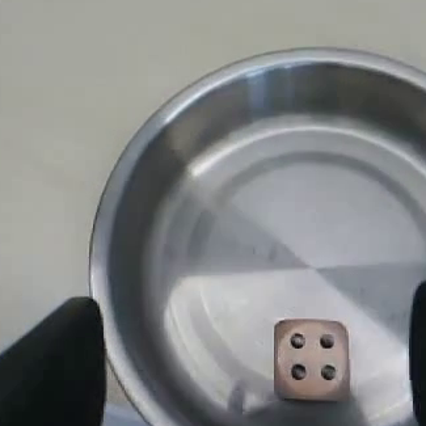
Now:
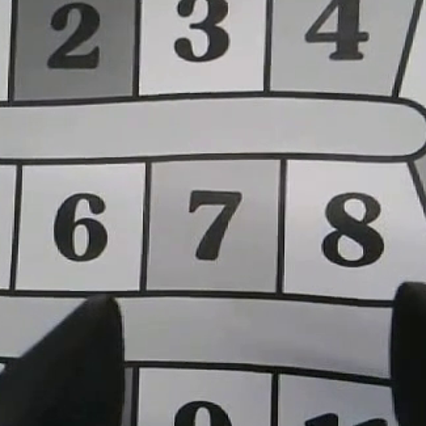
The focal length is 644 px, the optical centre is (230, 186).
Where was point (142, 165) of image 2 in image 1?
out of view
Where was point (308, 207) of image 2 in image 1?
out of view
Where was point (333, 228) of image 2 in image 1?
out of view
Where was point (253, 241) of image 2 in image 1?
out of view
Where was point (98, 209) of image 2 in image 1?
out of view
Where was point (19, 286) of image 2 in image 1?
out of view
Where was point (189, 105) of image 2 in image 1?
out of view
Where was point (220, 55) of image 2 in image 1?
out of view
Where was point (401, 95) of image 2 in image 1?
out of view
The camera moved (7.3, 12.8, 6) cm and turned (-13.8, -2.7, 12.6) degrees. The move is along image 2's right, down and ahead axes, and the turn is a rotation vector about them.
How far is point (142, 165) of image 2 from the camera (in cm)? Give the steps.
Same point in image 1: out of view, so can't triangulate
Estimated depth ≈ 21.9 cm
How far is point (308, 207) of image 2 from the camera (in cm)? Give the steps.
Same point in image 1: out of view, so can't triangulate
Estimated depth ≈ 20.8 cm
